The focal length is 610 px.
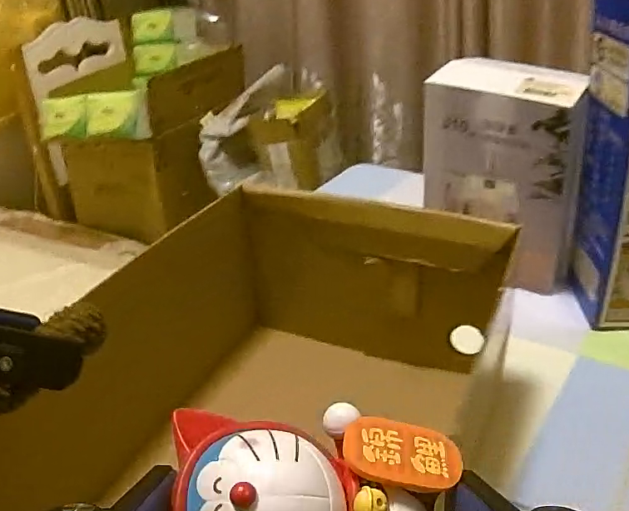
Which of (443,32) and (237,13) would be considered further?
(237,13)

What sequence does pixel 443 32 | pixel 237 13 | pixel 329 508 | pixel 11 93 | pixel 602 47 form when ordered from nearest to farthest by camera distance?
pixel 329 508 → pixel 602 47 → pixel 11 93 → pixel 443 32 → pixel 237 13

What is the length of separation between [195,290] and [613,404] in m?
0.318

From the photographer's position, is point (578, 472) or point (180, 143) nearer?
point (578, 472)

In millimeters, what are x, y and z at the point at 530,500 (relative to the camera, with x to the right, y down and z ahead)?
(134, 148, 348)

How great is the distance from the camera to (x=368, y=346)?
0.478 meters

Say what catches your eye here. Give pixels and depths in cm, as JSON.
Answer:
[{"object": "cardboard box", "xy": [373, 248], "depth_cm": 43.6}]

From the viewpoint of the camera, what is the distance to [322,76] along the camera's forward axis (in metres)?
1.782

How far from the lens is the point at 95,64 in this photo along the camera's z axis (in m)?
1.484

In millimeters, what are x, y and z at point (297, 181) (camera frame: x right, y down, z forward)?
(-33, -148, 1234)

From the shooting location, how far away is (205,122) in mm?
1238

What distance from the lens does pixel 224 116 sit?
1244mm

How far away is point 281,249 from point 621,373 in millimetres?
285

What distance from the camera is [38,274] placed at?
122.4cm

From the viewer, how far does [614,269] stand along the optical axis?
18.36 inches

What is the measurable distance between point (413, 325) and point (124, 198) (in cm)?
96.8

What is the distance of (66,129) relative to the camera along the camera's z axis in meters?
1.206

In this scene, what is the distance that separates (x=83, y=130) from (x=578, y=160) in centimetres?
98.8
